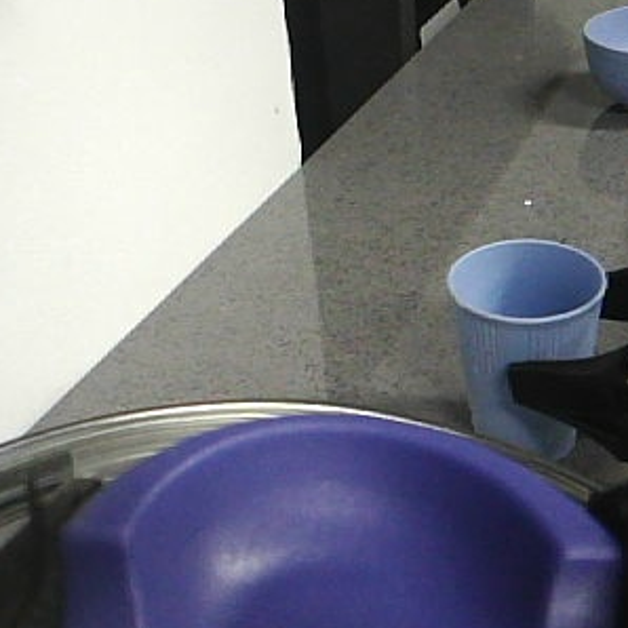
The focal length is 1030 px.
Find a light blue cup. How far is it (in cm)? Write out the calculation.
Pixel: (525, 293)
Endpoints: (461, 333), (583, 355)
Span in pixels = sqrt((583 - 461)^2 + (355 - 333)^2) = 124 px
True span: about 6.0 cm
Depth = focal length * true span / span in pixels = 1030 * 6.0 / 124 = 49.8 cm
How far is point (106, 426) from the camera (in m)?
0.255
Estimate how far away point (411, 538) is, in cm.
10.1
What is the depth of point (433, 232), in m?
0.787
